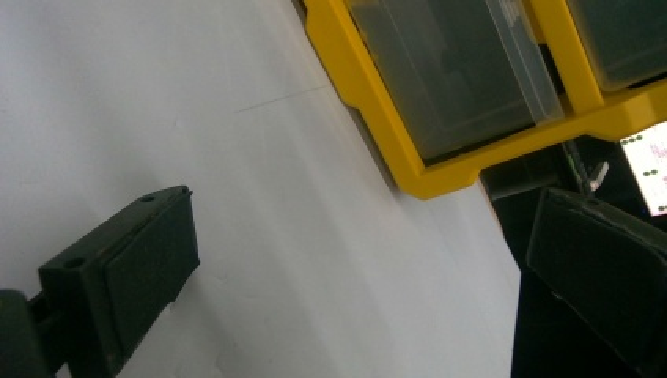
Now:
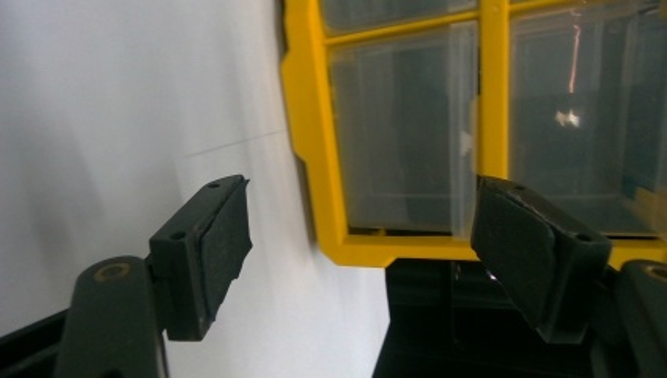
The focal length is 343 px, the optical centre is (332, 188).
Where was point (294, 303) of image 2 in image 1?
[391, 246]
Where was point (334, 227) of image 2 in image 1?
[408, 164]
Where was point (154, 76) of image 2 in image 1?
[189, 49]
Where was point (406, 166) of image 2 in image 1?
[458, 70]
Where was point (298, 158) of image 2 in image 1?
[349, 106]
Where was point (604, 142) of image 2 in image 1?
out of view
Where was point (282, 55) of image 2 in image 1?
[304, 17]
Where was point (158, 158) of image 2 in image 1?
[210, 114]
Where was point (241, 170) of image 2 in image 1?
[294, 122]
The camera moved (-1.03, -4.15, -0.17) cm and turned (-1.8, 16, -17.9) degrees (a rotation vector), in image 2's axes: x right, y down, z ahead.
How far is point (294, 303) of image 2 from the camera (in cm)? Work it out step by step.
In image 1: (391, 246)
Lens distortion: small
Without the rotation = (391, 246) rotated by (1.8, -16, 17.9) degrees = (277, 235)
Disparity in y = 235 - 303 = -68 px
Pixels from centre = 235 - 188 = 47 px
Depth = (focal length × move down - pixels from centre × move ahead) / disparity = (343 × (-4.15) - 47 × (-0.17)) / (-68) = (-1423.45 - (-7.99)) / (-68) = -1415.46 / (-68) = 20.8 cm
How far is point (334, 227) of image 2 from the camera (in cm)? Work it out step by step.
In image 1: (408, 164)
Lens distortion: small
Without the rotation = (408, 164) rotated by (1.8, -16, 17.9) degrees = (318, 163)
Disparity in y = 163 - 227 = -64 px
Pixels from centre = 163 - 188 = -25 px
Depth = (focal length × move down - pixels from centre × move ahead) / disparity = (343 × (-4.15) - (-25) × (-0.17)) / (-64) = (-1423.45 - 4.25) / (-64) = -1427.7 / (-64) = 22.3 cm
